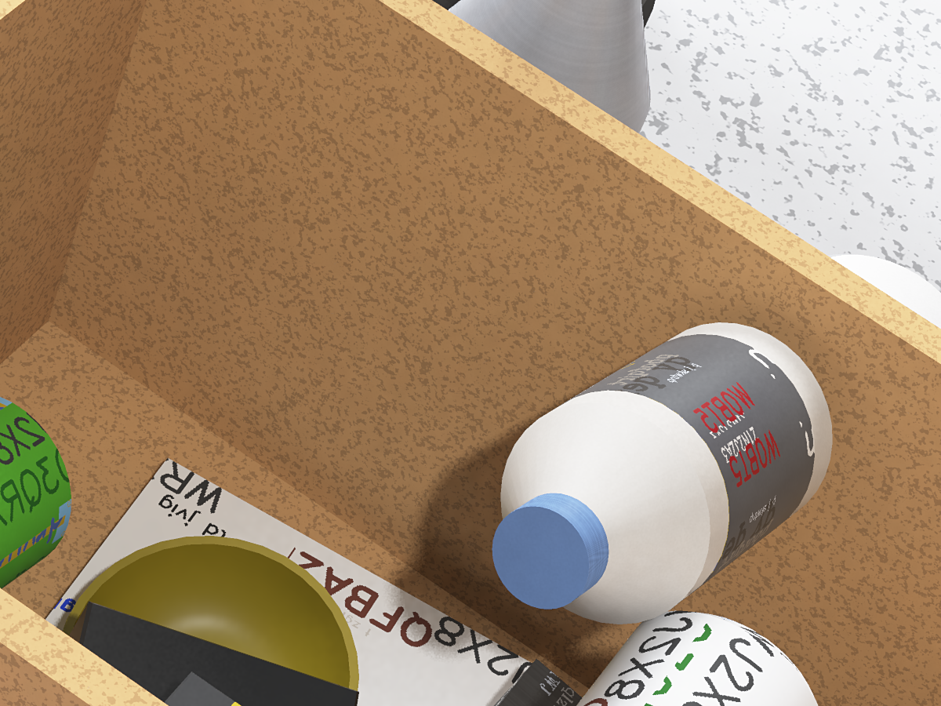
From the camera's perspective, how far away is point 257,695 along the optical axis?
3.383 feet

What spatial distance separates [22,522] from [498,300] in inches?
6.78

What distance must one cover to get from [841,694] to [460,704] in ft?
0.426

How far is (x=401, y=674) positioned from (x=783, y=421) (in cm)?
20.6

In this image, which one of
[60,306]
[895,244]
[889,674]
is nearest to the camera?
[889,674]

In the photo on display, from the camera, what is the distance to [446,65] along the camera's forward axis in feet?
3.482

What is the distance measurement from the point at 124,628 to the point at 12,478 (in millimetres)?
68

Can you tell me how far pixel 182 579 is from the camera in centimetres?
111.4

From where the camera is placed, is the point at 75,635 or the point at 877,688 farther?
the point at 877,688

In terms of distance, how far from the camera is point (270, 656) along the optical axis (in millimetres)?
1115

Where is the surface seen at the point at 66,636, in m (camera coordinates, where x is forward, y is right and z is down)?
(0.860, -0.103, 0.073)

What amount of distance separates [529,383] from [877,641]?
14.3cm

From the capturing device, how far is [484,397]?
1.134m

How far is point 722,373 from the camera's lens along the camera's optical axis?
100.1 cm

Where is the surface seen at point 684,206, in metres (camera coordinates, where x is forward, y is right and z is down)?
(1.043, 0.067, -0.045)

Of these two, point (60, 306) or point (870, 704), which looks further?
point (60, 306)

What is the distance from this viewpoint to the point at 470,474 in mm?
1157

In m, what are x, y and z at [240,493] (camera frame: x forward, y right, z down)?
(1.198, -0.082, 0.050)

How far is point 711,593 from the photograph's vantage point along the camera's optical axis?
3.706 feet

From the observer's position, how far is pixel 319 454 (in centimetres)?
119.1

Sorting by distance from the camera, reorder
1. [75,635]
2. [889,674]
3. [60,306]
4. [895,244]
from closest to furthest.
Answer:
[75,635], [889,674], [60,306], [895,244]

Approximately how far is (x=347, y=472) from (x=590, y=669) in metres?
0.110
